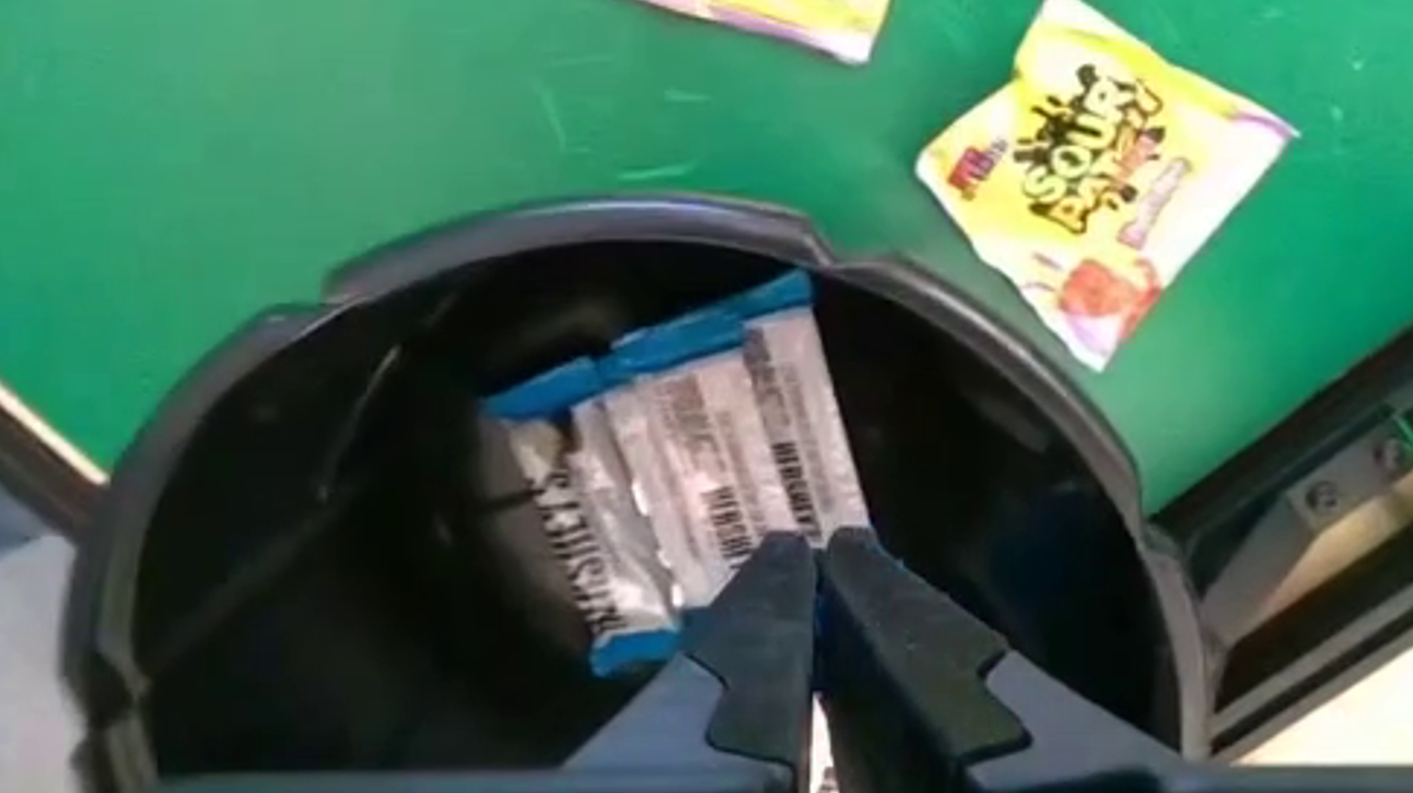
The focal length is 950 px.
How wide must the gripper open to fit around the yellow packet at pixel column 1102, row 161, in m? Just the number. 0.066
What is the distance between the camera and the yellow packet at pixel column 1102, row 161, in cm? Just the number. 23.4
